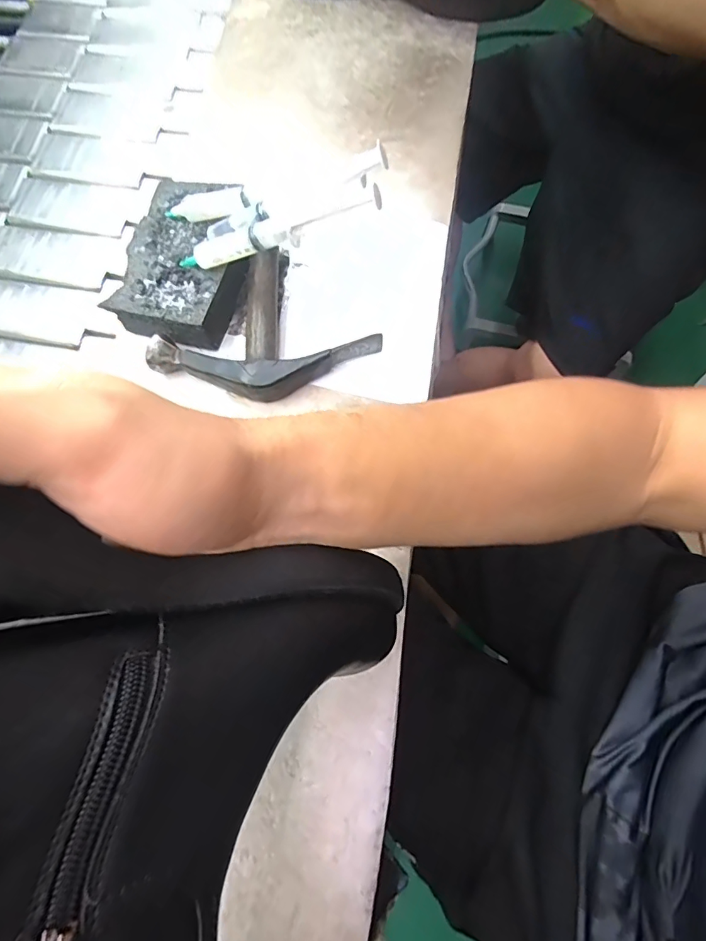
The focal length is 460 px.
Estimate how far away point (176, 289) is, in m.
0.344
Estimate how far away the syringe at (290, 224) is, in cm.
31.3
